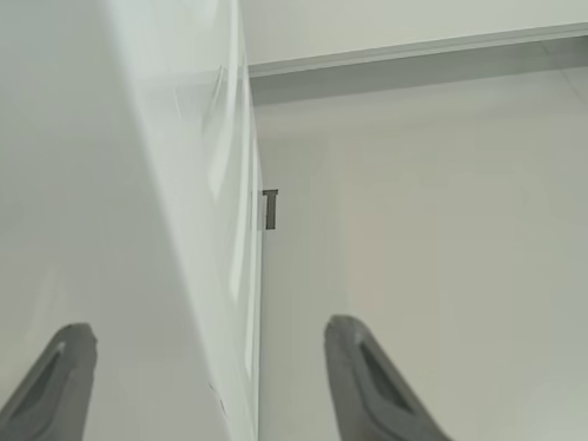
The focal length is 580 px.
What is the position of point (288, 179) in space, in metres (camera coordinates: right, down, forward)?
(-0.009, -0.052, 0.778)

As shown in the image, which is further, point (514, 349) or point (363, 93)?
point (363, 93)

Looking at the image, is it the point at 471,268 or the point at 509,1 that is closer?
the point at 471,268

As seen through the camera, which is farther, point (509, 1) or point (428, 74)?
point (428, 74)

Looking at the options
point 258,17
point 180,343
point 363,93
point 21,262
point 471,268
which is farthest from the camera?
point 363,93

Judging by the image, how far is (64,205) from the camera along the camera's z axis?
23.4 cm

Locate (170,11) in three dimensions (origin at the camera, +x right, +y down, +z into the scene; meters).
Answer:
(-0.057, -0.096, 0.267)

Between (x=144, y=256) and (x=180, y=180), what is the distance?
0.04 meters

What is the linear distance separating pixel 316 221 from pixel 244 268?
0.811ft

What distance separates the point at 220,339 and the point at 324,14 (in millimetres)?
569

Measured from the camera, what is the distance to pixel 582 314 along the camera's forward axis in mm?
594

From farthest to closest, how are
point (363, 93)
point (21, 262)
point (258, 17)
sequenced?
point (363, 93), point (258, 17), point (21, 262)

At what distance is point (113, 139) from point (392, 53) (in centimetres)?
67.7

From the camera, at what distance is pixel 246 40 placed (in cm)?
79.0

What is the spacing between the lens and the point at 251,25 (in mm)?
780

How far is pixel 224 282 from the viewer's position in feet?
1.20

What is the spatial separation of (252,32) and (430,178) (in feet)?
0.99

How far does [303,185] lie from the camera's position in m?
0.76

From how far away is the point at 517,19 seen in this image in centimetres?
82.6

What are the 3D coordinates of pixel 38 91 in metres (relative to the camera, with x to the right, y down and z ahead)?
(-0.091, -0.046, 0.200)

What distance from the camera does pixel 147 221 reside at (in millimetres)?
241

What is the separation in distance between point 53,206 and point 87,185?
2.0 cm

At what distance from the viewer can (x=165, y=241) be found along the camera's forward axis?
0.25m
